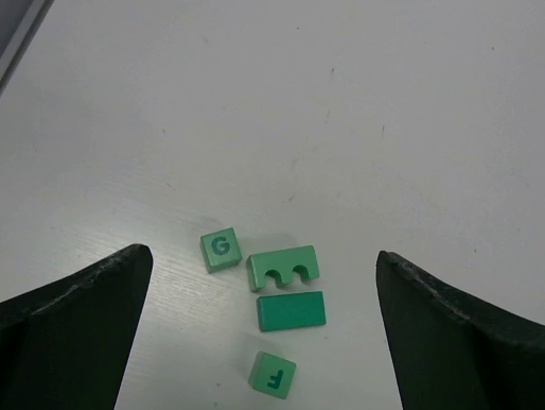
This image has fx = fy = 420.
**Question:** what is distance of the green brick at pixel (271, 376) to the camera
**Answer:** 0.337 metres

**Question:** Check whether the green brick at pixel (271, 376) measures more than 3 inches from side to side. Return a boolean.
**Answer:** false

